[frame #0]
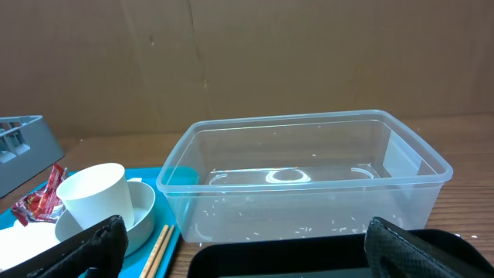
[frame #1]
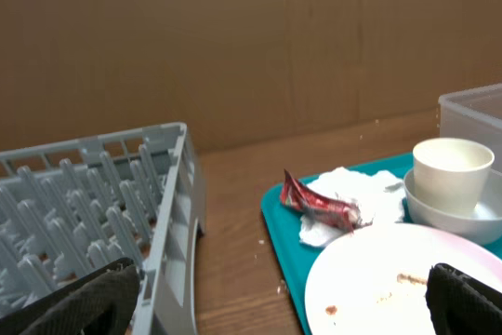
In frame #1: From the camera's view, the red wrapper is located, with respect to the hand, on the right.
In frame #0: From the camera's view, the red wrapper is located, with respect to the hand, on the left.
